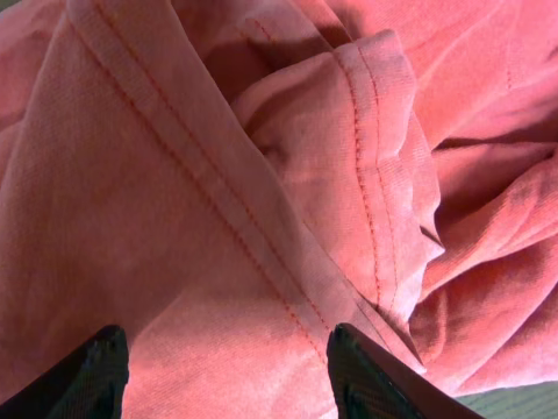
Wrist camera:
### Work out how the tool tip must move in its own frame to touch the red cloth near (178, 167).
1.2 cm to the left, 3.9 cm up and 2.2 cm forward

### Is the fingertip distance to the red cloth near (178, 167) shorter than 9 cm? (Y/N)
Y

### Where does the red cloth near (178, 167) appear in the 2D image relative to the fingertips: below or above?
above

